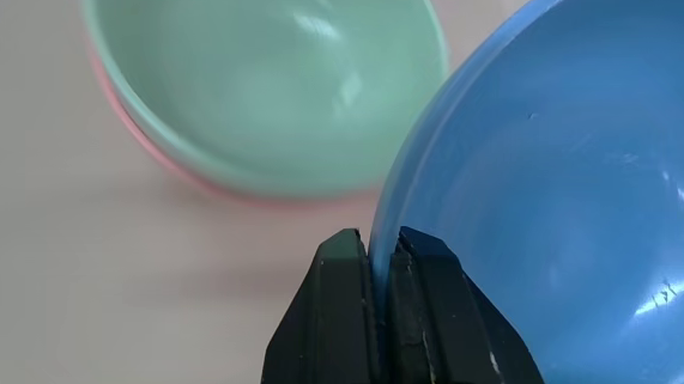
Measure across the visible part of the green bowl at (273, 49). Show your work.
Physical span ≈ 14.3 cm
Endpoints: (95, 49), (445, 49)
Span in the image = 445 - 95 = 350 px
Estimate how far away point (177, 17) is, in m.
0.198
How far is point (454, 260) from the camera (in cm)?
7.7
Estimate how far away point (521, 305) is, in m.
0.127
